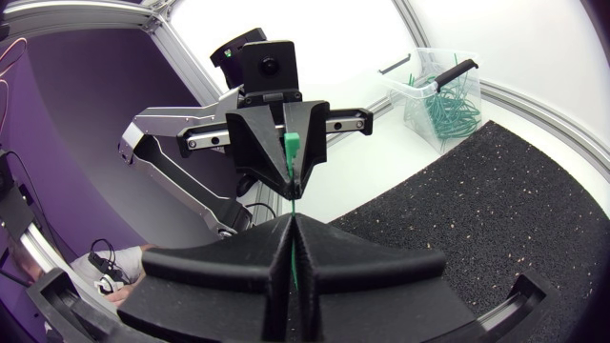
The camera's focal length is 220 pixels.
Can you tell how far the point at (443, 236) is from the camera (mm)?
262
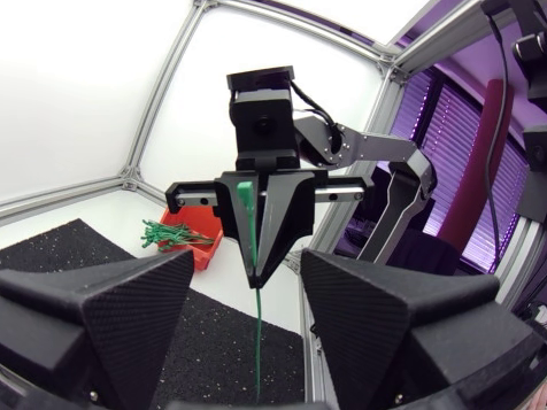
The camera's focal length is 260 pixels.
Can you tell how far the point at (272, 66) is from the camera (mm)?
771
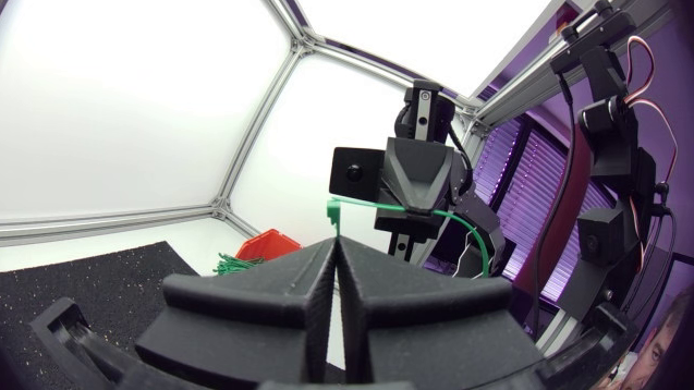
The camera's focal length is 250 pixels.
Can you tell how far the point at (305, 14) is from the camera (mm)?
624
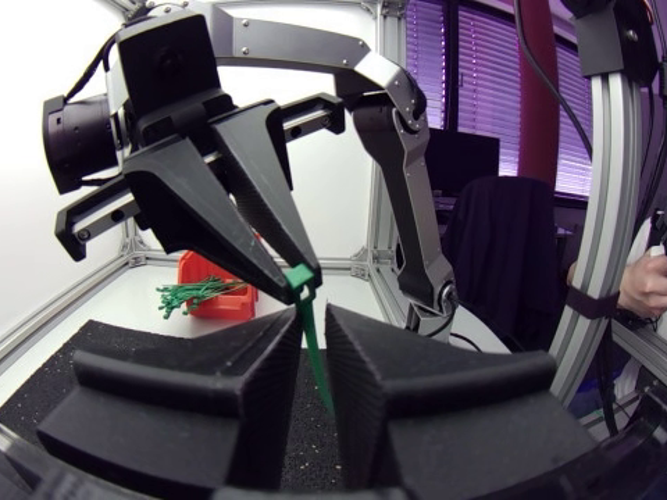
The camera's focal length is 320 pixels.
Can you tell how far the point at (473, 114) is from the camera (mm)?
2434
